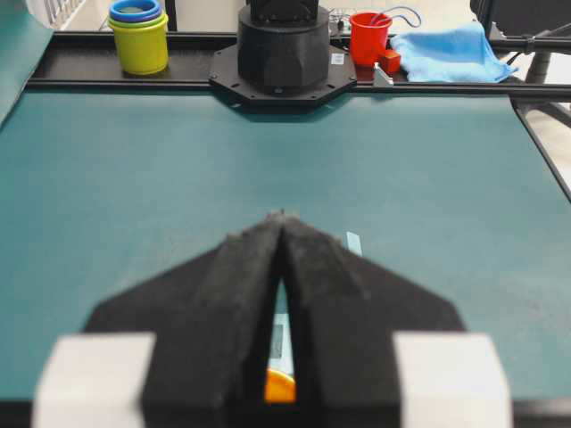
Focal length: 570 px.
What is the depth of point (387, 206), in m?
0.630
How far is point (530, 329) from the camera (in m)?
0.470
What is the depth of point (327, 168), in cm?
70.0
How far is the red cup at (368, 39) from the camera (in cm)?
97.7
